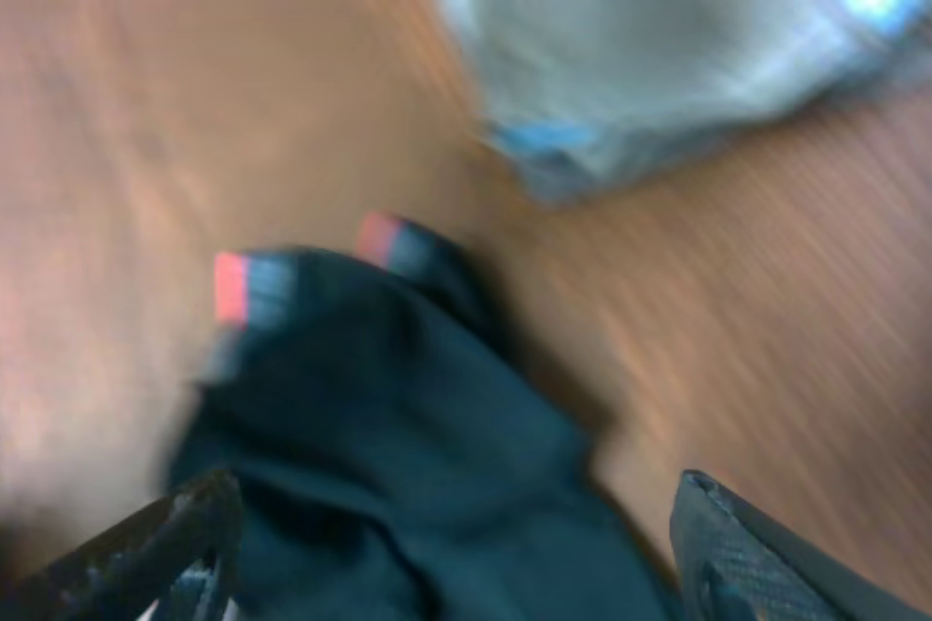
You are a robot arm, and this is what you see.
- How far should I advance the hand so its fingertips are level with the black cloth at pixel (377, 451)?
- 5.4 in.
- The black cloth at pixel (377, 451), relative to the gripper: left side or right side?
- Pretty sure it's left.
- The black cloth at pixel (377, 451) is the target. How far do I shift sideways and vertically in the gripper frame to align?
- Move the gripper 1.5 in left and 3.8 in down.
